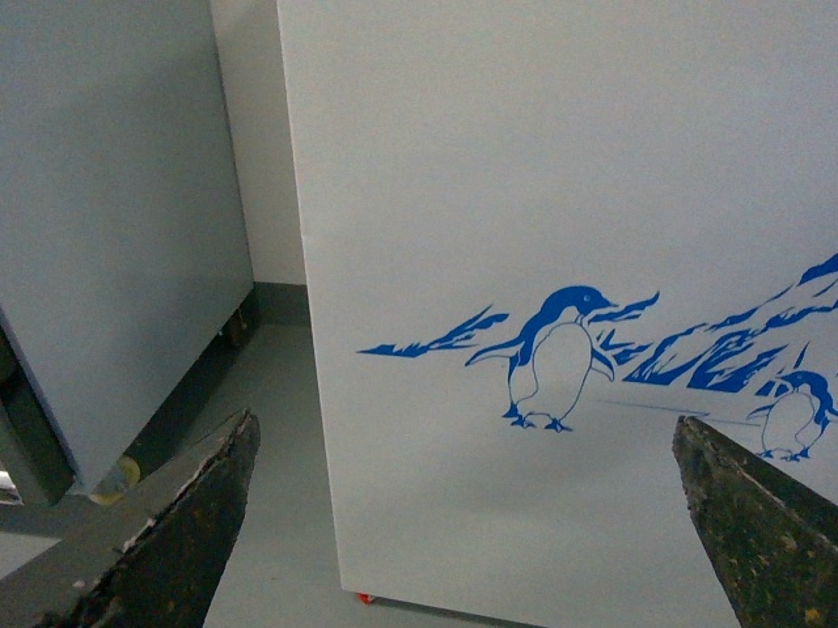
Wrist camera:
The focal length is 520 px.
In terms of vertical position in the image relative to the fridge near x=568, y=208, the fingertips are further down.
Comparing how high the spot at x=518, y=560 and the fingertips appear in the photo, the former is lower.
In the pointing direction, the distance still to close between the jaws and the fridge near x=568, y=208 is 23 centimeters.
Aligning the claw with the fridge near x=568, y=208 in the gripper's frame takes 8 centimeters right and 3 centimeters down.
